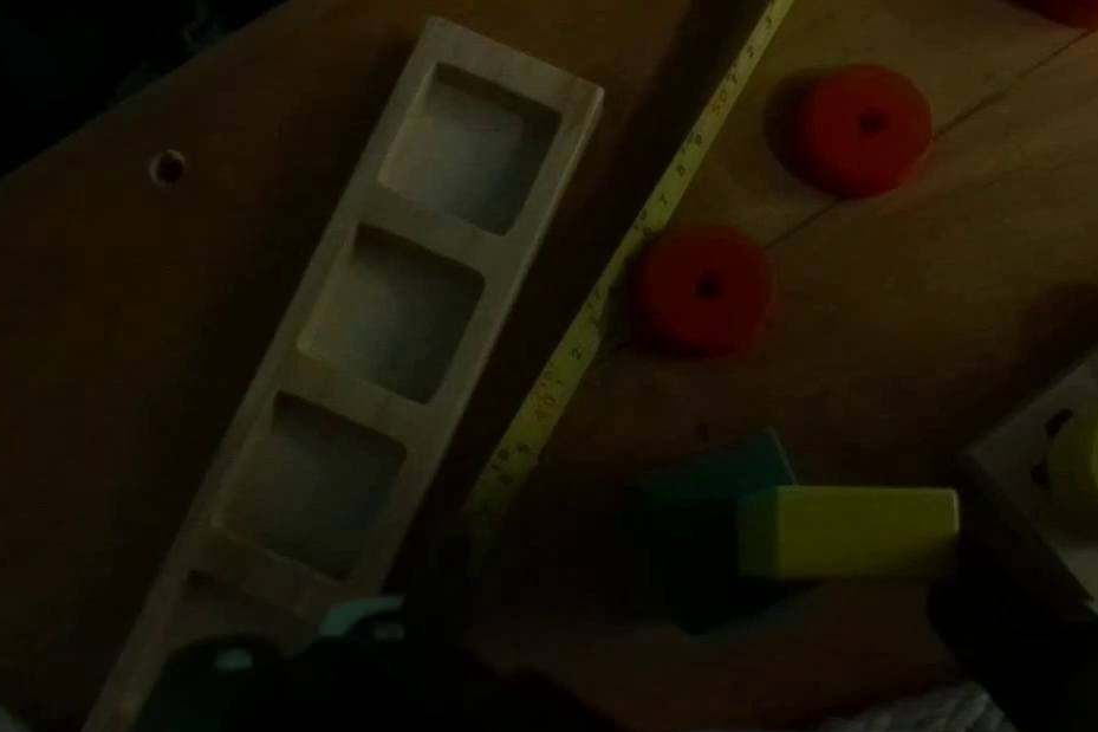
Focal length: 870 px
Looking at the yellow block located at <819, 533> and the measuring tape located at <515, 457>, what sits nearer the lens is the yellow block.
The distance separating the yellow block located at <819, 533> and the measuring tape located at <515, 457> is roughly ten centimetres.
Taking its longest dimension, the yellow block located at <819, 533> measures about four centimetres.
